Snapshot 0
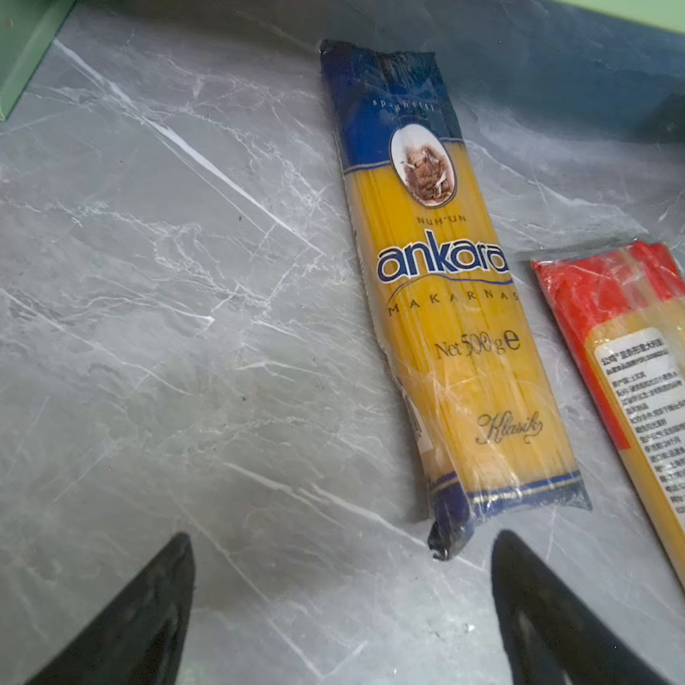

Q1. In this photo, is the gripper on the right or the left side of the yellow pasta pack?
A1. left

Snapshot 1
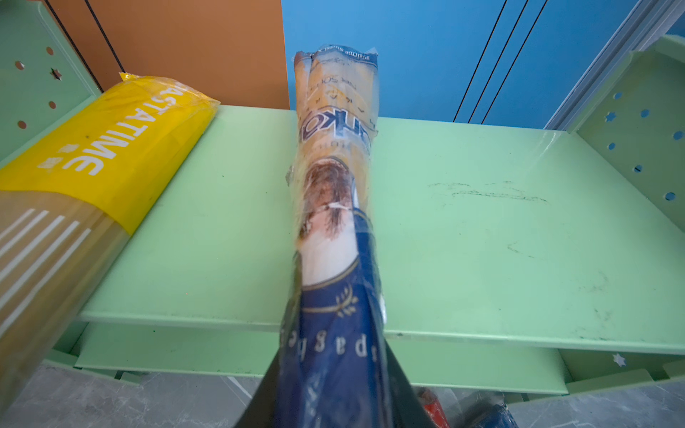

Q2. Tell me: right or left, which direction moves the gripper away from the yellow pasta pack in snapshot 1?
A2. right

